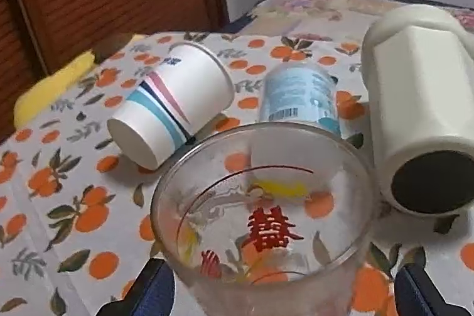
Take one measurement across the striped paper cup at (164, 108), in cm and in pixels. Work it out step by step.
Actual size ~ 9.9 cm
Edges: (121, 149), (218, 59)
Apparent size = sqrt((218 - 121)**2 + (149 - 59)**2) = 132 px
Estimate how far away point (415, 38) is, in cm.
23.1
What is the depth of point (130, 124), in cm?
24.4
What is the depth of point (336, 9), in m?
1.202
